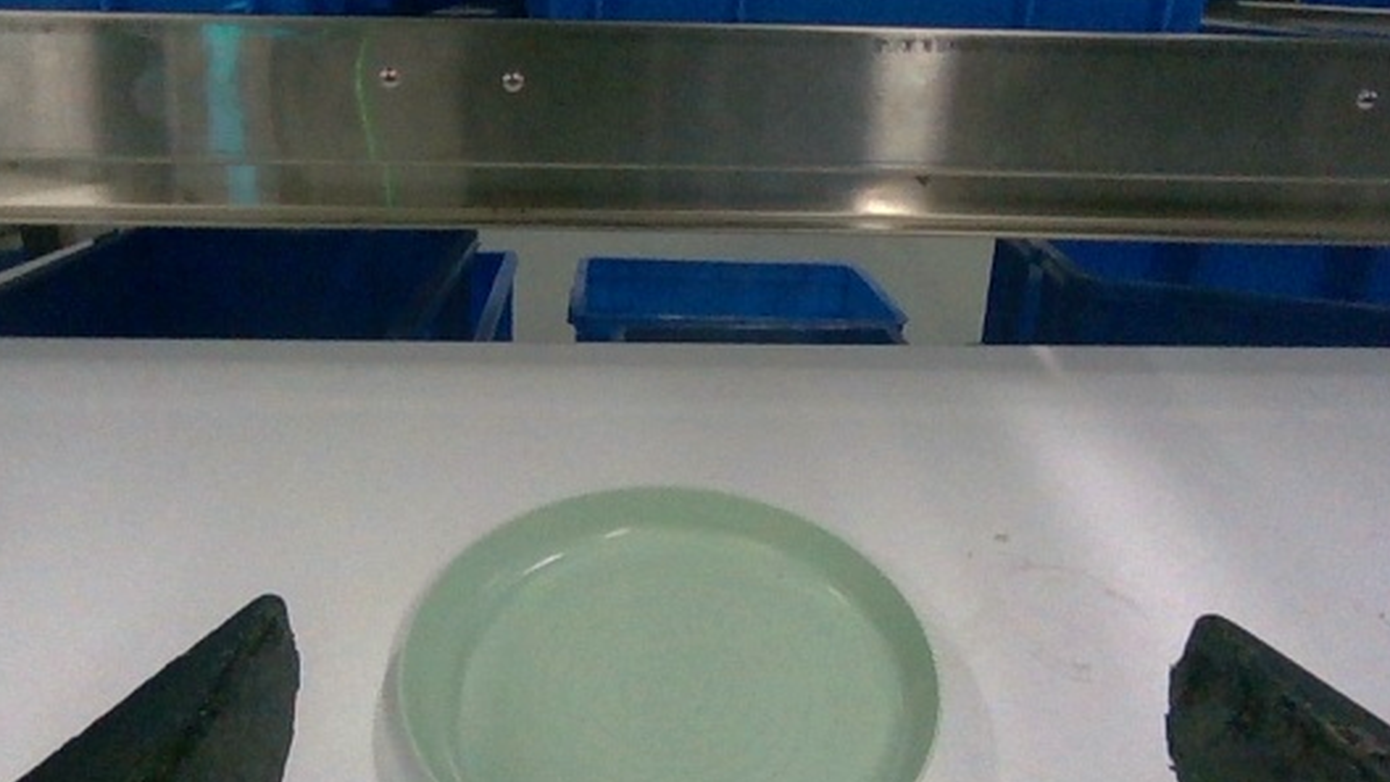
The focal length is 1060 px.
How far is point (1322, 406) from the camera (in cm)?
56.1
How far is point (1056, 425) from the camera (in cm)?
54.0
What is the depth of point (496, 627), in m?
0.396
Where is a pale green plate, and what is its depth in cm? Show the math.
Pixel: (675, 677)
Opposite edges: (393, 696), (941, 696)
Apparent size = 941 - 393 = 548 px
Actual size ≈ 18.2 cm
Depth = focal length · actual size / apparent size = 1060 · 18.2 / 548 = 35.2 cm
